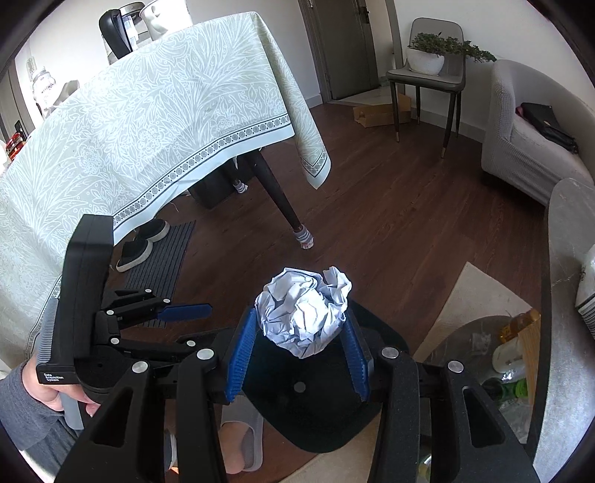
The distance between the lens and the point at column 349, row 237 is 79 cm.
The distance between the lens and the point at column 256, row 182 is 115 cm.
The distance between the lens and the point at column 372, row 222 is 81 cm.
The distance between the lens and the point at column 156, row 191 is 33 cm.
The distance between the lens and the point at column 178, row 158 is 33 cm.
